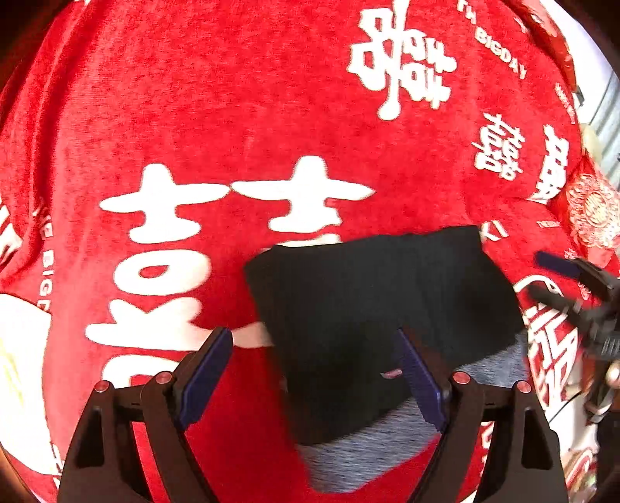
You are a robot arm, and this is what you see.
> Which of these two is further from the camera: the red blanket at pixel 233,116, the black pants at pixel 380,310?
The red blanket.
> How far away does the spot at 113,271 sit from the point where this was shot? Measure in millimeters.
245 millimeters.
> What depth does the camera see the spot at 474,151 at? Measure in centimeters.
36.9 centimeters.
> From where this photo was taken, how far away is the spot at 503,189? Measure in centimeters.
43.1 centimeters.
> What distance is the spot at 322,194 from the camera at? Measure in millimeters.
315 millimeters.
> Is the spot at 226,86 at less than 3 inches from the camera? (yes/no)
No.
